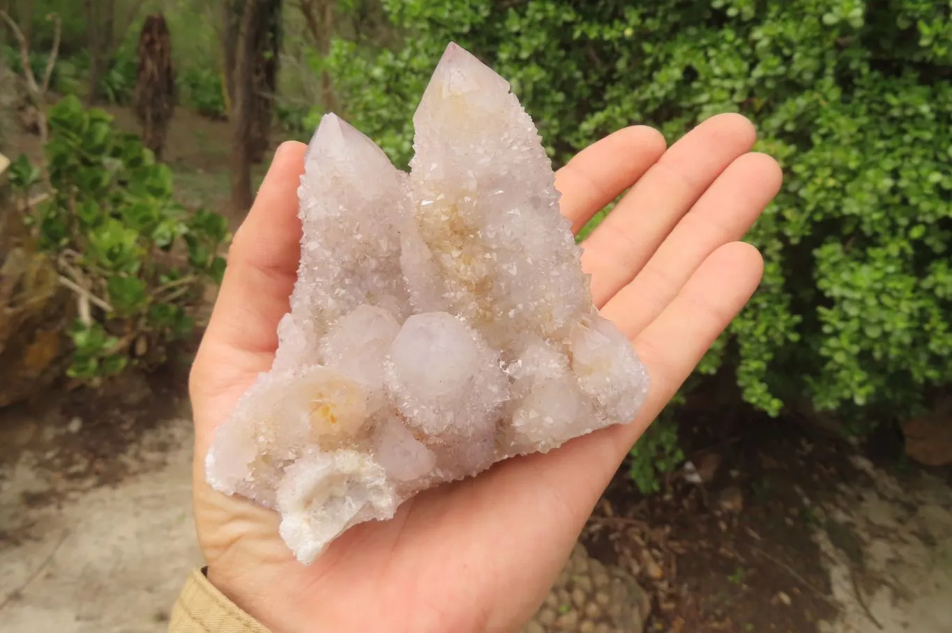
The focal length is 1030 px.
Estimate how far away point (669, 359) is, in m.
1.298
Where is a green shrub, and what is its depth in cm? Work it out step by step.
Position in the image: (119, 241)
Edge pixels: (68, 96), (161, 361)
Size in the image = √((161 − 68)² + (361 − 96)²) = 281 px
True size ≈ 55.0 cm
Distance = focal length × true size / size in the image = 1030 × 55.0 / 281 = 201.6 cm
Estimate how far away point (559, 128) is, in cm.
168.2
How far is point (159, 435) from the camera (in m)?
2.079
